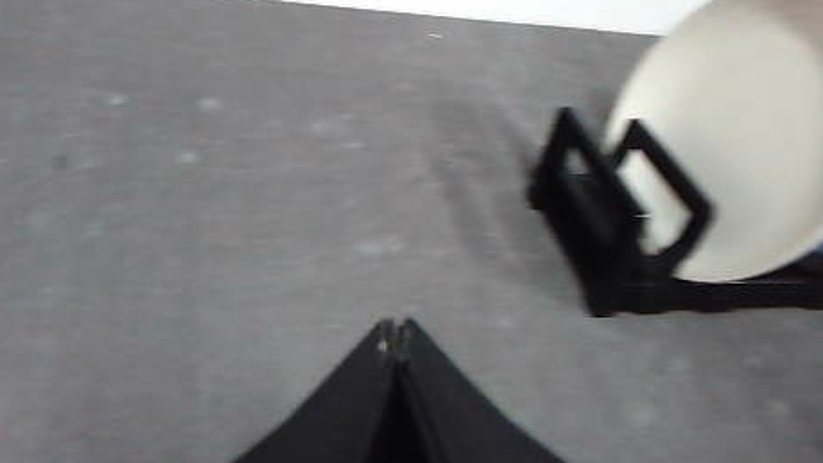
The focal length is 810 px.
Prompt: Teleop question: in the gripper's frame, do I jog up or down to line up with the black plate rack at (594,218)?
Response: down

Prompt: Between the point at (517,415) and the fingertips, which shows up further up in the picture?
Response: the fingertips

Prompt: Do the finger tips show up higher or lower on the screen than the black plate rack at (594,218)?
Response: lower

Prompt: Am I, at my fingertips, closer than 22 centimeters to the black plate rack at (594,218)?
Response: no

